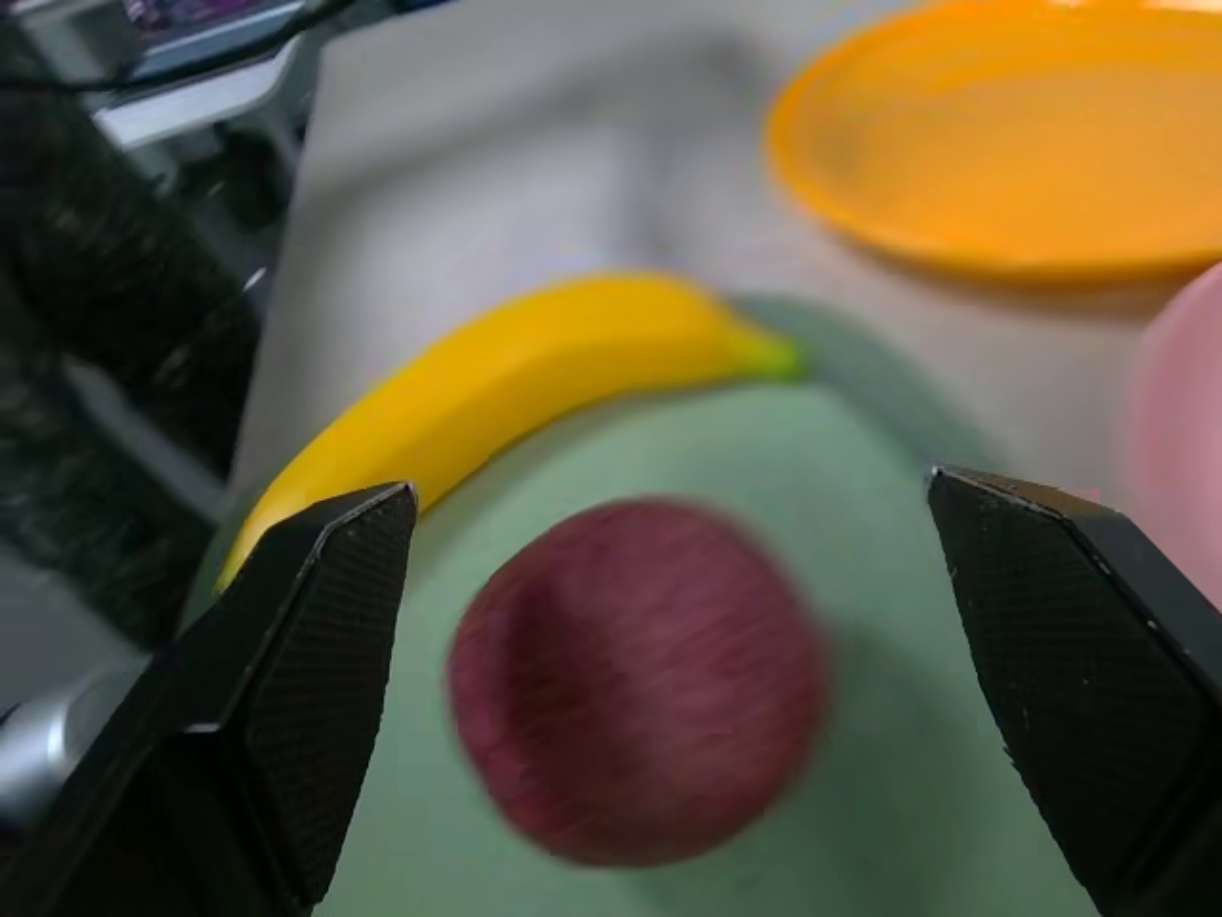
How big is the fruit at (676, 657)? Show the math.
Real span ≈ 5.3 cm
Edges: (488, 789), (785, 581)
Span in pixels = √((785 - 488)² + (789 - 581)²) = 363 px
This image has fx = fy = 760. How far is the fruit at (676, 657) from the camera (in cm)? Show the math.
Distance from the camera = focal length × real span / span in pixels = 760 × 5.3 / 363 = 11.1 cm
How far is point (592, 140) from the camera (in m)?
0.351
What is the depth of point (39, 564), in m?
0.531
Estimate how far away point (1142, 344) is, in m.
0.184
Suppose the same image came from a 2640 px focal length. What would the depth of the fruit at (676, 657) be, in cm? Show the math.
Distance from the camera = focal length × real span / span in pixels = 2640 × 5.3 / 363 = 38.5 cm
